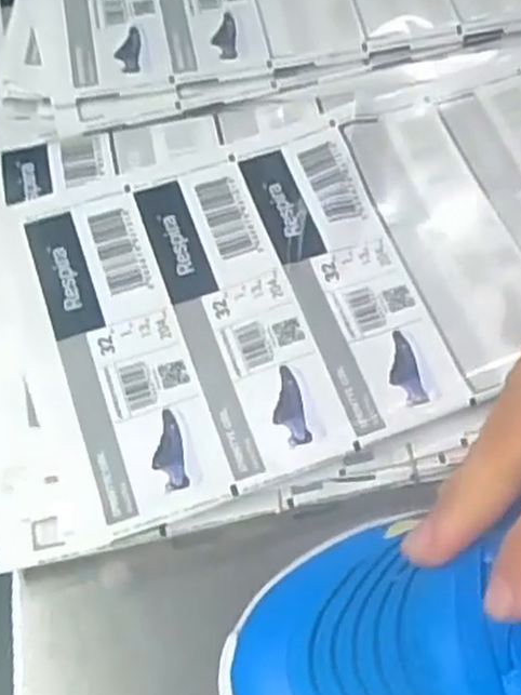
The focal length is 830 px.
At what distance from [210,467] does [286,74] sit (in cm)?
18.9

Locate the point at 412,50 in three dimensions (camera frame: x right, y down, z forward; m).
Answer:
(0.068, -0.132, 0.374)

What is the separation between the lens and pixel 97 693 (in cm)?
25.8

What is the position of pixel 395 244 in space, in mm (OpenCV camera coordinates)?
(51, -39, 318)

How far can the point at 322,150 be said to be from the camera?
1.103 feet

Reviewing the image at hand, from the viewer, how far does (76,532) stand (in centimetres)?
27.1

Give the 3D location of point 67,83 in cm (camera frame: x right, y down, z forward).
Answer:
(-8.3, -11.4, 37.1)

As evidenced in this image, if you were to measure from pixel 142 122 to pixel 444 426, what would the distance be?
0.609ft

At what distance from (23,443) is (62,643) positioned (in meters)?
0.068

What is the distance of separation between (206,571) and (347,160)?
0.167 metres

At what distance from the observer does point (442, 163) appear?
334mm

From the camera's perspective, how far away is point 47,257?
31.9cm

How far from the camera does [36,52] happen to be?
38.9 cm

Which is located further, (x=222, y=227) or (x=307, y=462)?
(x=222, y=227)

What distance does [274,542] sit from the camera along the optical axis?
11.32 inches

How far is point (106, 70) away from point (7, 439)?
175mm

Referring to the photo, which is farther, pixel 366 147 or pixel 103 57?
pixel 103 57

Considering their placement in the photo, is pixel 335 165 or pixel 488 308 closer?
pixel 488 308

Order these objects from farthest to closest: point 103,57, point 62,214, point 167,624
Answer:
point 103,57 → point 62,214 → point 167,624

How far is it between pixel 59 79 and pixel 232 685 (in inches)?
10.52

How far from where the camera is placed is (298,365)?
0.954ft

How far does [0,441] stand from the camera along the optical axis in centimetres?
29.1

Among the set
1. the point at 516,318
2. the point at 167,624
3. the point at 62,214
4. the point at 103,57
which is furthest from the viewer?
the point at 103,57
